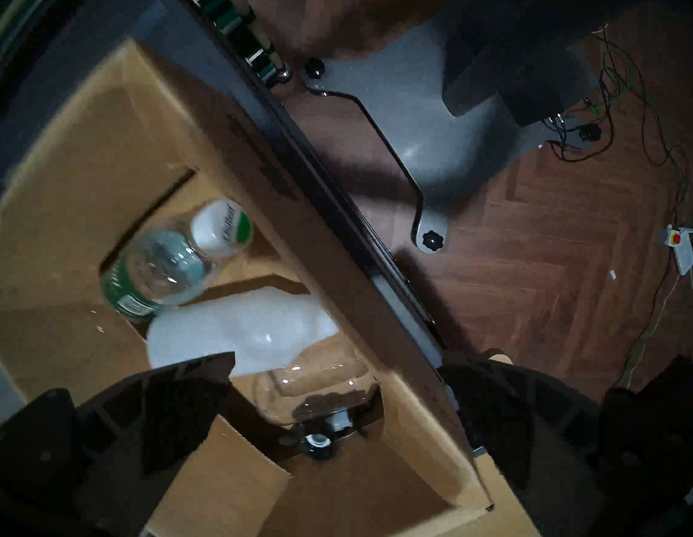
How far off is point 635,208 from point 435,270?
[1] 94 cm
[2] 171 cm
1
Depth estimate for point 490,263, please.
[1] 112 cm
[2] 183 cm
1
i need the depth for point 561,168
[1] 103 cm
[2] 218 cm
1
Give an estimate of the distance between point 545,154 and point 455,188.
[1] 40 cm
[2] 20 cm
1
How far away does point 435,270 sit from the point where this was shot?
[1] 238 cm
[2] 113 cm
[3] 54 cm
2
